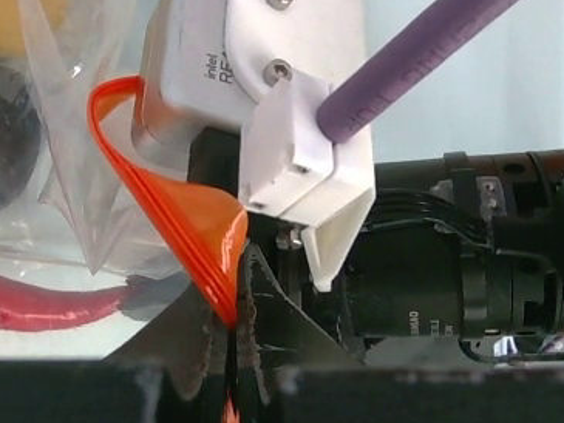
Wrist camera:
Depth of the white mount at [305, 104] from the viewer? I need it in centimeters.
The depth is 12.5 cm.
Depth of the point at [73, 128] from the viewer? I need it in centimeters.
The depth is 27.0 cm.
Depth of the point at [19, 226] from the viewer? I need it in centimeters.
The depth is 27.1 cm.
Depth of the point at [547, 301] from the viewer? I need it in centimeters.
The depth is 17.6 cm.
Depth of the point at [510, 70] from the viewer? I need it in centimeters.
The depth is 47.1 cm.
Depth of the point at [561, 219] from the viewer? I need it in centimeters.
The depth is 16.5 cm.
